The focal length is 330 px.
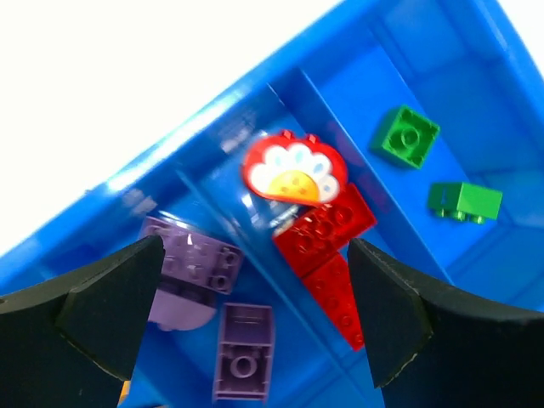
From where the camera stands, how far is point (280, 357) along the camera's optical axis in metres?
0.241

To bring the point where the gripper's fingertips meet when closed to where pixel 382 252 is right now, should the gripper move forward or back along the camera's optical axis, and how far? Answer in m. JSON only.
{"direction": "back", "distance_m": 0.028}

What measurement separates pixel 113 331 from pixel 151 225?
10.5 centimetres

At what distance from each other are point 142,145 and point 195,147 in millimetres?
84

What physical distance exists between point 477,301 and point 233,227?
0.163 m

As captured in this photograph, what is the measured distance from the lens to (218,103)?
0.472 feet

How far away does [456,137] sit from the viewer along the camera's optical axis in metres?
0.232

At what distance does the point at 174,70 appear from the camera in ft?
0.731

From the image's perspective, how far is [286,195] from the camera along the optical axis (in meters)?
0.200

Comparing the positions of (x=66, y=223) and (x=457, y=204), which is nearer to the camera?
(x=66, y=223)

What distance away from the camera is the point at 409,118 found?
22.1 centimetres

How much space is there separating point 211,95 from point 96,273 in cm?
16.0

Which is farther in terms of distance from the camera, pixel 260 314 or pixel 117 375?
pixel 260 314

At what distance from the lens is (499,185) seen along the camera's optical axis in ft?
0.747

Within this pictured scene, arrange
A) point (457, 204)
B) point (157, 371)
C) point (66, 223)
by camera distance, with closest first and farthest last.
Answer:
point (66, 223) → point (157, 371) → point (457, 204)

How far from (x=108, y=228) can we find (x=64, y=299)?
0.110 m

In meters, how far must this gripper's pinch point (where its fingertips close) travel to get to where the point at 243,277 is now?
0.089

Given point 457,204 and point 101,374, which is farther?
point 457,204

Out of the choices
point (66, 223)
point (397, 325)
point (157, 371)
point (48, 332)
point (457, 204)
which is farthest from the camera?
point (457, 204)

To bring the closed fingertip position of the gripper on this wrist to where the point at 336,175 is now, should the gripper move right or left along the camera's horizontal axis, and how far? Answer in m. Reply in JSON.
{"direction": "right", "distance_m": 0.048}

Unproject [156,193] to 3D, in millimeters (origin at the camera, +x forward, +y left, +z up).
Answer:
(186, 61, 8)

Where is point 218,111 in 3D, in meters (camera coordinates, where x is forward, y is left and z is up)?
(0.144, 0.021, 0.041)

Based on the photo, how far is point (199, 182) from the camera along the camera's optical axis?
0.219 meters

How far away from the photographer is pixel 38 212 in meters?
0.218

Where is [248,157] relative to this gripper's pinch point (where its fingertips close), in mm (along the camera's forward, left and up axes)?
(47, 5, 46)

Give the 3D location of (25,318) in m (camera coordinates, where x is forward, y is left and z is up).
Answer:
(0.067, 0.049, -0.023)

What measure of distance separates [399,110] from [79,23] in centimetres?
21.6
